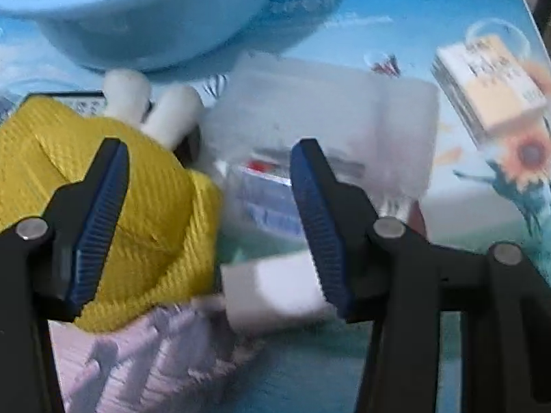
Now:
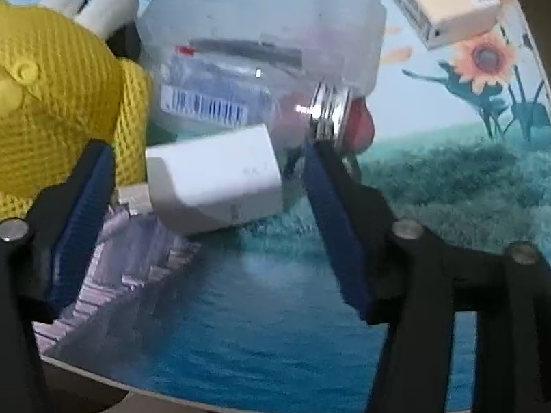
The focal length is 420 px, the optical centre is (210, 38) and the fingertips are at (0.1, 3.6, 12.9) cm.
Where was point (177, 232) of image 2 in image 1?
[243, 331]
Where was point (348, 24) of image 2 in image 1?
[407, 136]
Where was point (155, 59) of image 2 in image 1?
[219, 162]
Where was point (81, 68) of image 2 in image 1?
[154, 191]
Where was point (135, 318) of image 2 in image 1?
[201, 406]
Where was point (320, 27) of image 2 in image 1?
[381, 139]
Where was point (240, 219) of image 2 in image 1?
[301, 320]
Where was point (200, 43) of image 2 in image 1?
[267, 154]
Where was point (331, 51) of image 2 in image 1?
[392, 165]
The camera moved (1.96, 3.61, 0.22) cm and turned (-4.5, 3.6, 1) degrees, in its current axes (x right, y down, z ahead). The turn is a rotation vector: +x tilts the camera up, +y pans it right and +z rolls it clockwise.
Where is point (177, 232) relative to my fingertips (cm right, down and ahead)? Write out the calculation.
Match in image 1: (243, 331)
Lens distortion: too large to triangulate
Depth by eye ≈ 15.3 cm
Right of the camera ≈ -1.3 cm
Down from the camera ≈ 7.7 cm
From the fingertips = (right, down, depth) − fingertips = (-1.3, 7.7, 15.3) − (0.1, 3.6, 12.9) = (-1.4, 4.1, 2.4) cm
Between the fingers? no
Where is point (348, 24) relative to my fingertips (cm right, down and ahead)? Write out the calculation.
Match in image 1: (407, 136)
Lens distortion: too large to triangulate
Depth by eye ≈ 18.1 cm
Right of the camera ≈ 6.2 cm
Down from the camera ≈ -0.6 cm
From the fingertips = (right, down, depth) − fingertips = (6.2, -0.6, 18.1) − (0.1, 3.6, 12.9) = (6.1, -4.2, 5.2) cm
Between the fingers? no
